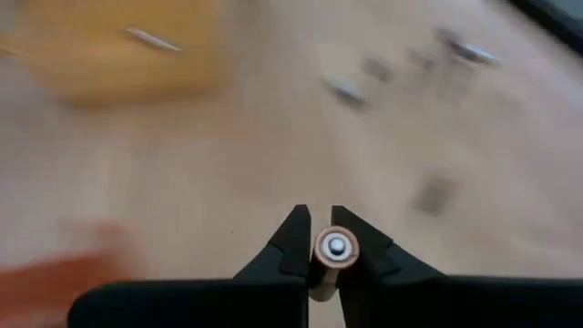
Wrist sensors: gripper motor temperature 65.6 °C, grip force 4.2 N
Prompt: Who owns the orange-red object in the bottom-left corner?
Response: The photo doesn't show who owns it, so I can't tell.

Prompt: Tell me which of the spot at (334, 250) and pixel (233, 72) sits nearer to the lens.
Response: spot at (334, 250)

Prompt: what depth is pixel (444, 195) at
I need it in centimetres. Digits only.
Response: 22.9

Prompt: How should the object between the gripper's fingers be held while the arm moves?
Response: Firmly, without crushing it

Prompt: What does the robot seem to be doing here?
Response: Picking up or moving a small object

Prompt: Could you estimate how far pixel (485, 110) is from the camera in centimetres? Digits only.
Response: 28.5

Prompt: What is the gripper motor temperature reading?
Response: The gripper motor temperature reads 65.6 °C.

